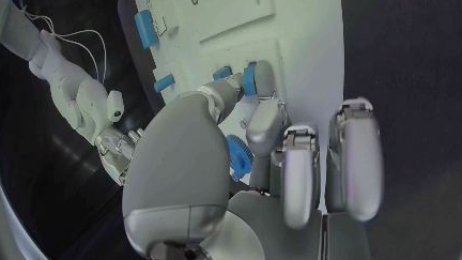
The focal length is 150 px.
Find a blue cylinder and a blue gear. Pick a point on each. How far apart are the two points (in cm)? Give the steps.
Blue cylinder: pixel (167, 81), depth: about 23.7 cm
Blue gear: pixel (242, 157), depth: about 21.3 cm
Difference in the image plane: about 16.7 cm
Depth difference = 23.7 - 21.3 = 2.4 cm
Distance = sqrt(difference in the image plane^2 + depth difference^2) = sqrt(16.7^2 + 2.4^2) = 16.9 cm
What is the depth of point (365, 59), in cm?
8.2
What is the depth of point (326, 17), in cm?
8.6
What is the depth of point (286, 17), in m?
0.104
